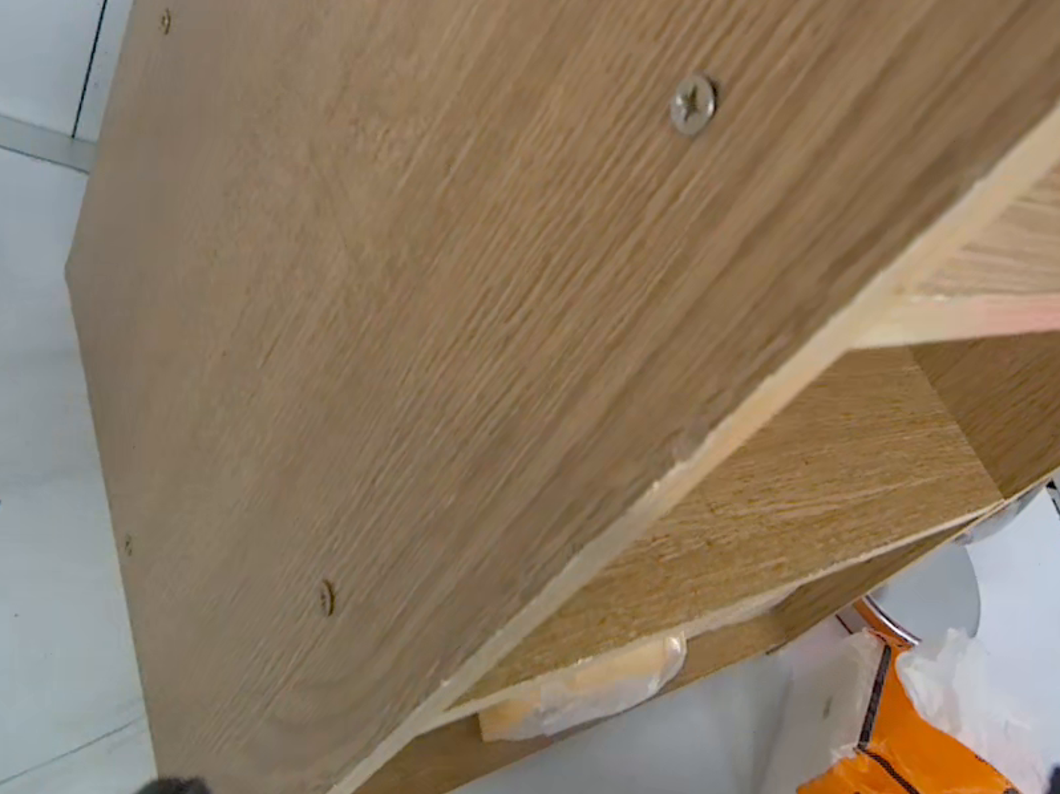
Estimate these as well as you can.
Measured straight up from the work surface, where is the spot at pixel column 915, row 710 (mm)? 81 millimetres
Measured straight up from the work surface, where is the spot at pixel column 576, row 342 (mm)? 273 millimetres
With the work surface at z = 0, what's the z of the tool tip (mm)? 278 millimetres
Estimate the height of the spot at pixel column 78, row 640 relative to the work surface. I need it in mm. 0 millimetres
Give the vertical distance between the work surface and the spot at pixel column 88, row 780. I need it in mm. 0 millimetres
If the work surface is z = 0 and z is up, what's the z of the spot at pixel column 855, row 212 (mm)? 324 millimetres
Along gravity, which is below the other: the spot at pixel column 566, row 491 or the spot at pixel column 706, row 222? The spot at pixel column 566, row 491
